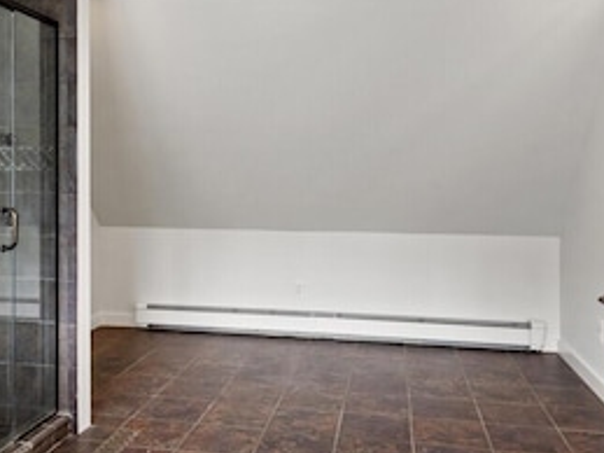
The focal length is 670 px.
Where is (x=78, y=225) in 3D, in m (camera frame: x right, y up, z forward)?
(-1.10, 0.01, 3.17)

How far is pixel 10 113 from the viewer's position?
10.2 feet

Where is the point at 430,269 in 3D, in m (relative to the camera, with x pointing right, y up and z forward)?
(0.91, -0.30, 4.98)

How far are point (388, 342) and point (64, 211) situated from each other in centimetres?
274

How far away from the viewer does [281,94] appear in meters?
4.06

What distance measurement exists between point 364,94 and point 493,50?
0.76 m

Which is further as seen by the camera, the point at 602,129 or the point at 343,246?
the point at 343,246

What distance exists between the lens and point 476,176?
4467mm

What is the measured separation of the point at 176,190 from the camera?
486cm

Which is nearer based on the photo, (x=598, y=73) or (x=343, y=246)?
(x=598, y=73)

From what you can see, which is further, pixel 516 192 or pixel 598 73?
pixel 516 192

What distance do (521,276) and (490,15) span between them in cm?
204

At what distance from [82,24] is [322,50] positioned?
137 centimetres

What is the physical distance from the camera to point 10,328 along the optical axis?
10.5 feet

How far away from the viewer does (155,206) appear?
198 inches

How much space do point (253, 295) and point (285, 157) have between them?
127 centimetres

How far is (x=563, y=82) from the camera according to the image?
3.87 meters

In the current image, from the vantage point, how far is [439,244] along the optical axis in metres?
4.96

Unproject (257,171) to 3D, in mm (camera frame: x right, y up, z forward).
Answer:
(-325, 394, 4607)

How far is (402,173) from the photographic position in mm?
4519

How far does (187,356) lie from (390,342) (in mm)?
1496

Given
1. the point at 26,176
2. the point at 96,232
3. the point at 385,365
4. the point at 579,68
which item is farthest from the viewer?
the point at 96,232

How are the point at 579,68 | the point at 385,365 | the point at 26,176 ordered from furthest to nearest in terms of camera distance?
the point at 385,365 > the point at 579,68 > the point at 26,176
